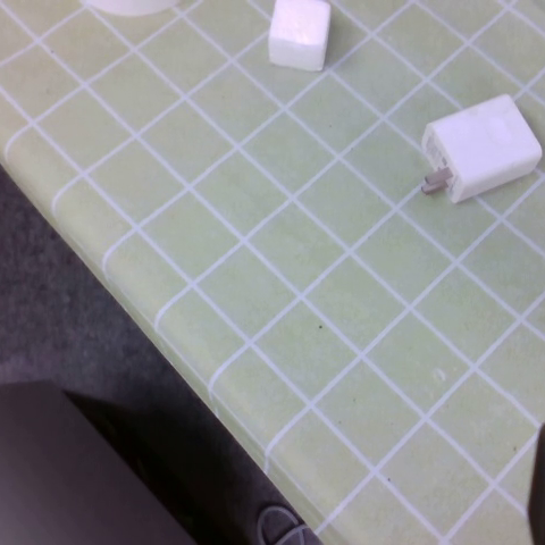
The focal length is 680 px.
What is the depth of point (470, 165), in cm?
38.5
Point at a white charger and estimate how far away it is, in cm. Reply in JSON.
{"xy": [484, 147], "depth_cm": 38.7}
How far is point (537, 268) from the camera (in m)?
0.40
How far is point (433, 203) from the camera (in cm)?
40.8
